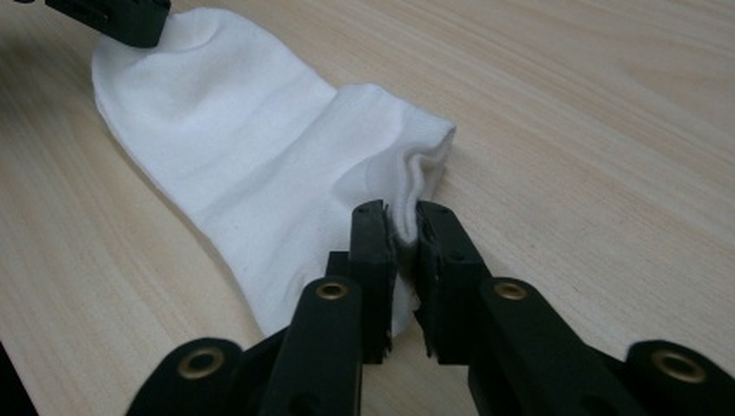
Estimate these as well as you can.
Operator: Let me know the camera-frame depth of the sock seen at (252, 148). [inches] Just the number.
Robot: 6.0
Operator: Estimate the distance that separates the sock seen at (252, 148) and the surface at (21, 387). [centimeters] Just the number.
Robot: 11.2
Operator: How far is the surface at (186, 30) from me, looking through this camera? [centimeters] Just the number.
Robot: 16.9
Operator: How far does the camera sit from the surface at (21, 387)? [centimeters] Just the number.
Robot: 12.5
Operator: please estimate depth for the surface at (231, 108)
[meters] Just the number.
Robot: 0.166
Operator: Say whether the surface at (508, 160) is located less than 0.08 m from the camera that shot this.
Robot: no
